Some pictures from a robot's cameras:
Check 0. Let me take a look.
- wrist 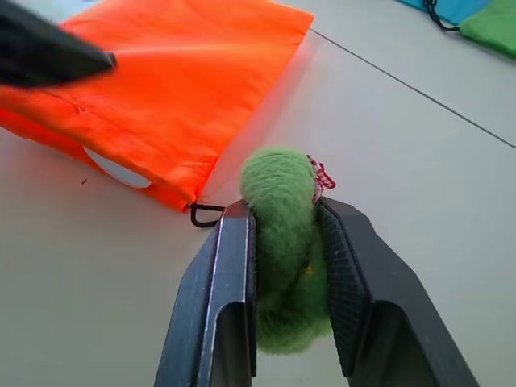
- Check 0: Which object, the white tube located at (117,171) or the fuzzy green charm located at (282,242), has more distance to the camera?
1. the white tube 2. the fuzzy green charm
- 1
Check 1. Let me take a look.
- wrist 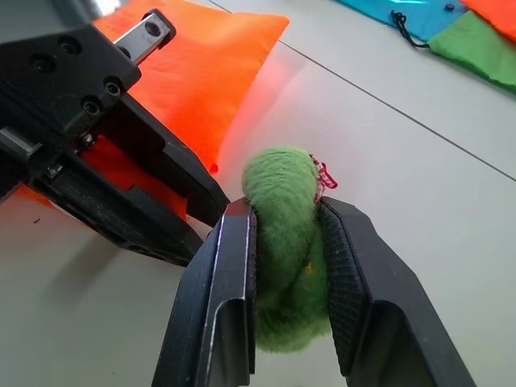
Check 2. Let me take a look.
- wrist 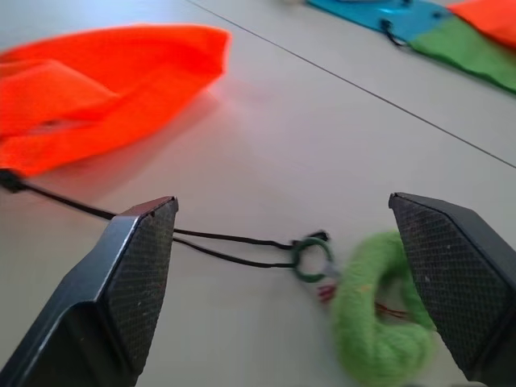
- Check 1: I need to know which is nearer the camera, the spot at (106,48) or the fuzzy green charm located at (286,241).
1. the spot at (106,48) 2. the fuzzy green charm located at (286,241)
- 2
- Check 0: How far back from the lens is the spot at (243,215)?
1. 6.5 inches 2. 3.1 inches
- 2
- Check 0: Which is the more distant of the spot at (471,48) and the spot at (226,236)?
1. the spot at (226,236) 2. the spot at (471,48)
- 2
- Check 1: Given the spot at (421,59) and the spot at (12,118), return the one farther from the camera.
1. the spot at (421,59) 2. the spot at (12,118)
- 1
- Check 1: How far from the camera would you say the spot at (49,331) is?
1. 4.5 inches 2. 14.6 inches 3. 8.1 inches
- 1
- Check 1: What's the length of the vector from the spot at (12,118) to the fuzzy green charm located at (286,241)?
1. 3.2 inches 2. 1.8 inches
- 1
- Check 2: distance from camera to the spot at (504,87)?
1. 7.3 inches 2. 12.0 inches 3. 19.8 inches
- 2
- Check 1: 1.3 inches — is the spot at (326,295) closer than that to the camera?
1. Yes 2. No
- 2
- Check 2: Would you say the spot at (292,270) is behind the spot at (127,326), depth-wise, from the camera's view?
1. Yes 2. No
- 1
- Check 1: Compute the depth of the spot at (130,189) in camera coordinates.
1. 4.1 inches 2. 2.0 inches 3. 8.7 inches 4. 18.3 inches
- 1
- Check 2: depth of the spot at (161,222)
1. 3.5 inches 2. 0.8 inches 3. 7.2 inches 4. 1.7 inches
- 1
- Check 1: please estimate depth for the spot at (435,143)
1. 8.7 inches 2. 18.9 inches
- 1
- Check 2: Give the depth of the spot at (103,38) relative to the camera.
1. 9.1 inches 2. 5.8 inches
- 1
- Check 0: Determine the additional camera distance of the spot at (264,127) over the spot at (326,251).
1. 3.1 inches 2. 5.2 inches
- 2
